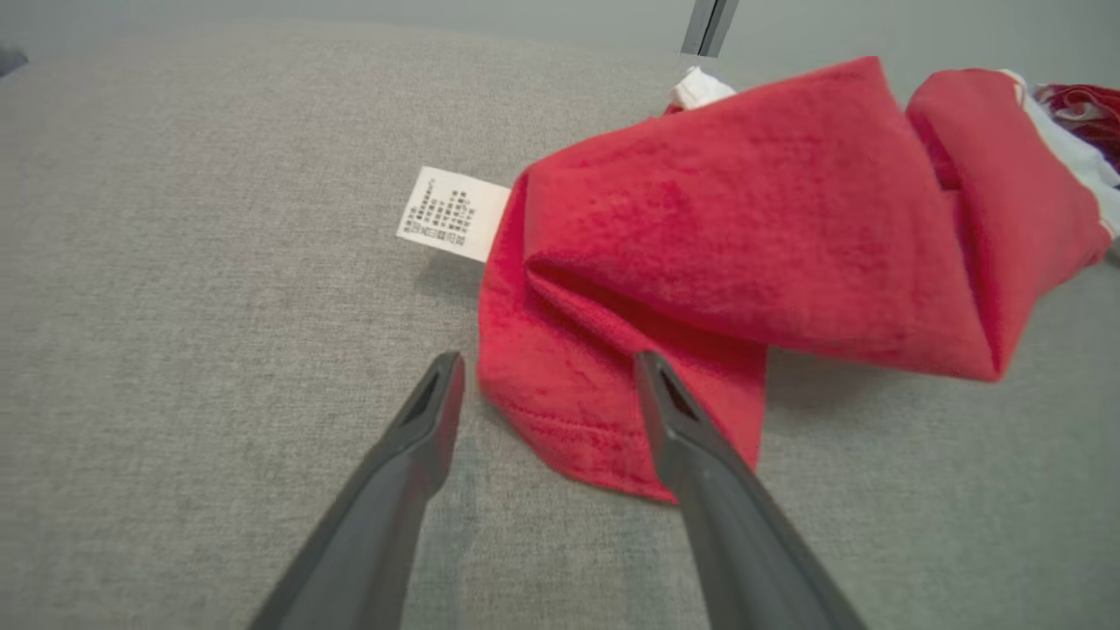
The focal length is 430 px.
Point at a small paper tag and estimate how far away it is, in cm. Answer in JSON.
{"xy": [457, 204], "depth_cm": 14.0}
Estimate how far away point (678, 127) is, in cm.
11.7
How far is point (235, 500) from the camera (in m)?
0.12
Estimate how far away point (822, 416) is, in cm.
15.5
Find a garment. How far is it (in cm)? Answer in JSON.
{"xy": [799, 220], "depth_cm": 10.9}
